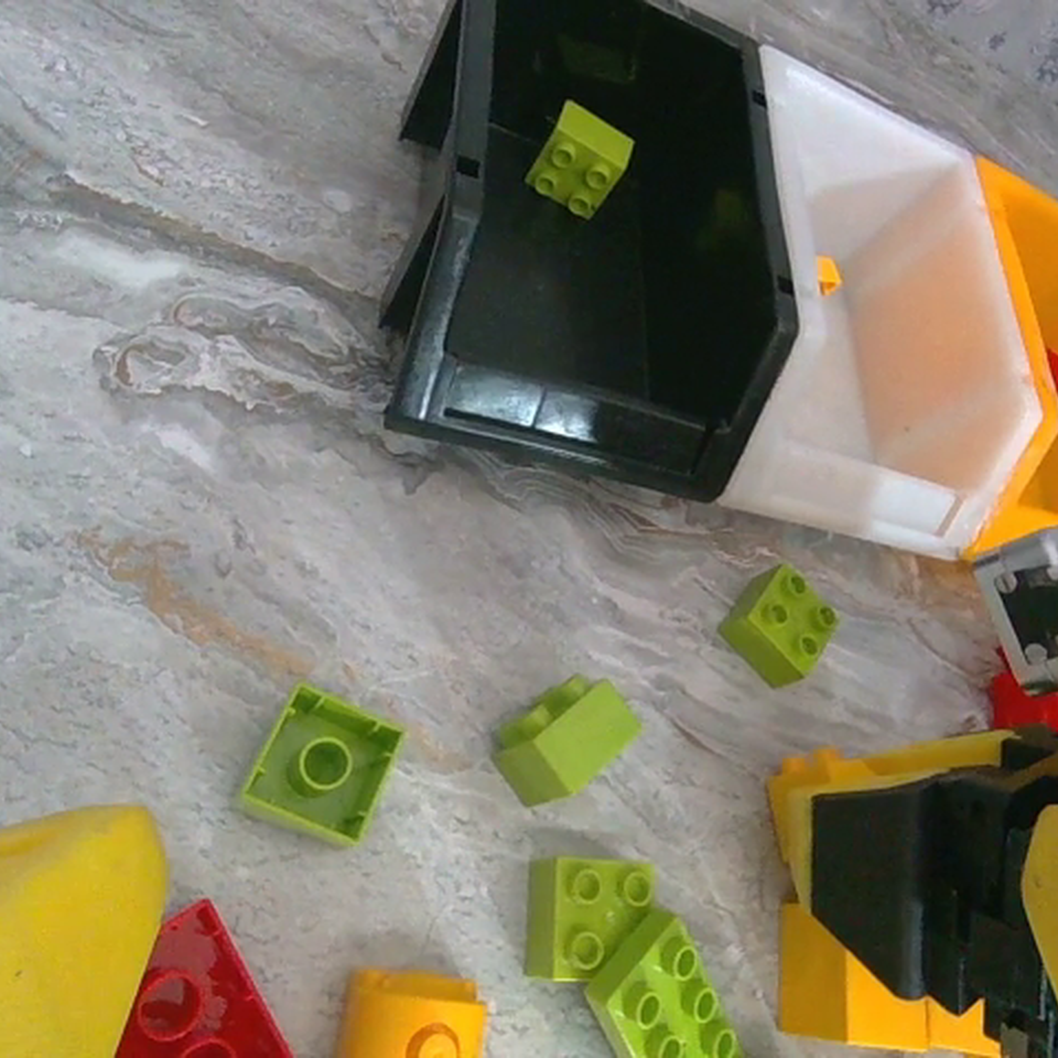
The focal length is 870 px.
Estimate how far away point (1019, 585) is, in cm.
21.9
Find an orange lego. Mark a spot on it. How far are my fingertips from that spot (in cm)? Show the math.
Where the fingertips would meet: pixel (593, 855), depth ≈ 9.3 cm
Orange lego: pixel (402, 1015), depth ≈ 20.2 cm
Ahead = object depth - fingertip depth = 20.2 - 9.3 = 10.9 cm
Right of the fingertips ≈ -4.3 cm
Down from the fingertips ≈ 7.9 cm
Total distance = sqrt(ahead^2 + right^2 + down^2) = sqrt(10.9^2 + (-4.3)^2 + 7.9^2) = 14.1 cm
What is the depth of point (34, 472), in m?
0.232
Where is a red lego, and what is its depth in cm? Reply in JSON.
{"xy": [201, 1008], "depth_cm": 18.8}
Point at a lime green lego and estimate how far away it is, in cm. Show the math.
Pixel: (779, 627)
Edges: (745, 590), (817, 661)
Apparent size = sqrt((817 - 745)^2 + (661 - 590)^2) = 101 px
Physical size ≈ 3.6 cm
Depth = focal length * physical size / apparent size = 870 * 3.6 / 101 = 31.0 cm
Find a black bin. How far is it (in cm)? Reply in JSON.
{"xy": [611, 342], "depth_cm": 34.6}
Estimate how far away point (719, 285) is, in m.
0.314
